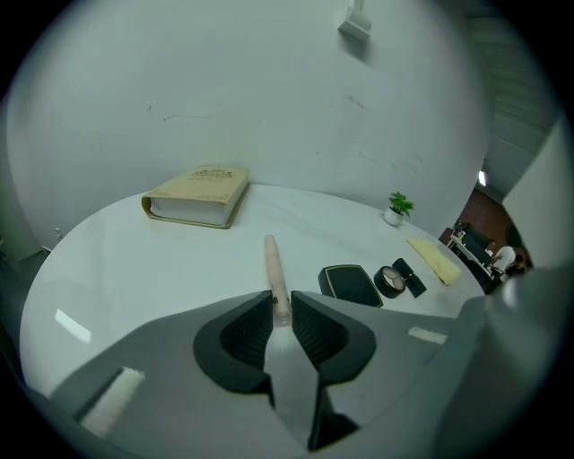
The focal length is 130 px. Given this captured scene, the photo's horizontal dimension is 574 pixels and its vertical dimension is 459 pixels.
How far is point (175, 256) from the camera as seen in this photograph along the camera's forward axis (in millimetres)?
143

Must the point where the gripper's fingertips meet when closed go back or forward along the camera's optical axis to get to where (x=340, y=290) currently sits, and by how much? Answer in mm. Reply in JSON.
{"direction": "forward", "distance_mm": 24}

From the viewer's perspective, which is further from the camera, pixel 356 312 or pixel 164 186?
pixel 164 186

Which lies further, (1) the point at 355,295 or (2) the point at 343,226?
(2) the point at 343,226

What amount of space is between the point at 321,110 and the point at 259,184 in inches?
11.22

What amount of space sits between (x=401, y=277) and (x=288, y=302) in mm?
187

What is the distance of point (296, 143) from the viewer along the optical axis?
0.353 meters

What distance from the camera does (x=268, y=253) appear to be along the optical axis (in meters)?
0.163

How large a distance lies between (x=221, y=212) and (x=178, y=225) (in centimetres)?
7.9

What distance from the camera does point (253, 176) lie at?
1.274 ft

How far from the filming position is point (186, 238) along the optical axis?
17.1 centimetres

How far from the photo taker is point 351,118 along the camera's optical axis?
1.059ft

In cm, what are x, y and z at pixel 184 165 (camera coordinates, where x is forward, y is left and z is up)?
(32.4, 29.2, 18.1)

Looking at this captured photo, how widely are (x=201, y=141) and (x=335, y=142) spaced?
394 millimetres

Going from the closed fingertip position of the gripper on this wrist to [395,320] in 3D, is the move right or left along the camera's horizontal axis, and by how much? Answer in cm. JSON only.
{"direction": "right", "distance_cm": 4.5}

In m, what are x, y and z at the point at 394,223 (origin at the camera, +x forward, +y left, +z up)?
(0.356, -0.347, 0.010)

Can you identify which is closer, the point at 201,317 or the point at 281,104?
the point at 201,317

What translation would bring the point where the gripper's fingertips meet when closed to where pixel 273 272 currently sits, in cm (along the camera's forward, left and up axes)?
(3.5, 1.9, 0.3)

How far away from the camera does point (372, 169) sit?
436 mm

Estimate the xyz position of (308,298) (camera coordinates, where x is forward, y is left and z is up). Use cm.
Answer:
(8.9, -1.7, -5.2)

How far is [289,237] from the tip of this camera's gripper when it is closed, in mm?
119

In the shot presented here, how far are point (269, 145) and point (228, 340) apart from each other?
0.408m

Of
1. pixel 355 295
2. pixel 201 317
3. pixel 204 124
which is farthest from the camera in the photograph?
pixel 204 124

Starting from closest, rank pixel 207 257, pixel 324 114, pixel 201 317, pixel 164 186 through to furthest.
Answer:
1. pixel 201 317
2. pixel 207 257
3. pixel 164 186
4. pixel 324 114

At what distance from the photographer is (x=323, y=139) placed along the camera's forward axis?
1.163 ft

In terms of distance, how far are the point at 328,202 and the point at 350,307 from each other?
1.196 feet

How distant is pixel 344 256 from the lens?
21.0 cm
